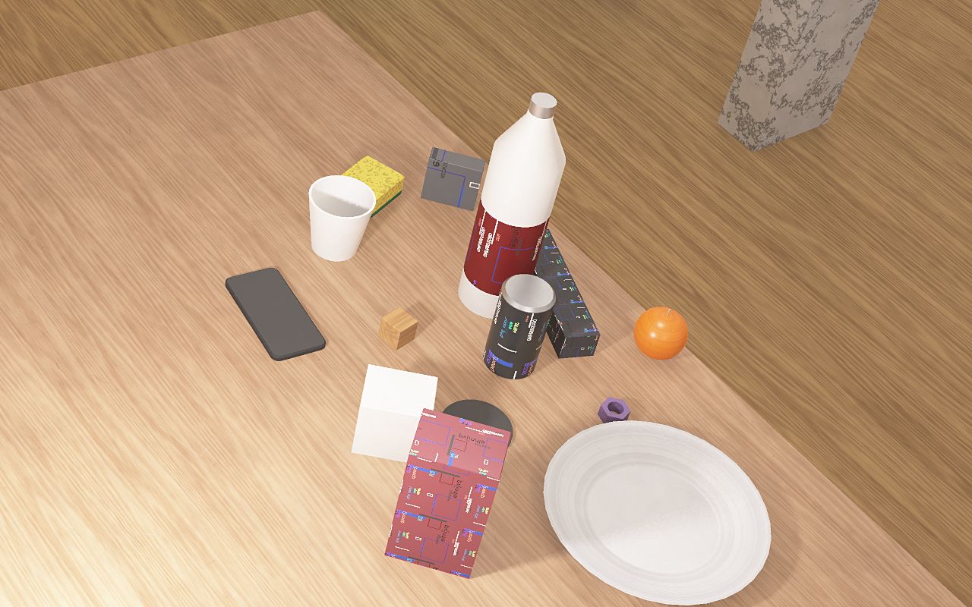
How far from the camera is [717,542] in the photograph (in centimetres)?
173.4

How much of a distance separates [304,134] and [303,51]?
205 mm

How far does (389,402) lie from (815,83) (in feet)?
8.175

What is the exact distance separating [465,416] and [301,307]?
0.250 m

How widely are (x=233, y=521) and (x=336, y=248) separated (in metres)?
0.441

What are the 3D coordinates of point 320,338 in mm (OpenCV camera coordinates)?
(-199, 43, 1842)

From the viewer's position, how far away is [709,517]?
5.773 feet

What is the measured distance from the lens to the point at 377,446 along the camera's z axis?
1.720 metres

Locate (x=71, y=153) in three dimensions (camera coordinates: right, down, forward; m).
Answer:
(-0.545, -0.197, 2.013)

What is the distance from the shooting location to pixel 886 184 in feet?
12.907

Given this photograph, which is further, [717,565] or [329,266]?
[329,266]

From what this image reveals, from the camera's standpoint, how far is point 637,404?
1877mm

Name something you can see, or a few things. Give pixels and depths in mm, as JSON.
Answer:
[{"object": "can", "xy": [519, 326], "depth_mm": 1800}, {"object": "box", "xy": [452, 179], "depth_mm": 2057}]

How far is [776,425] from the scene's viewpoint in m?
3.206

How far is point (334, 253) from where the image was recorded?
6.392 feet

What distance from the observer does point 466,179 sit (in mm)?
2053

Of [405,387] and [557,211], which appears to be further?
[557,211]
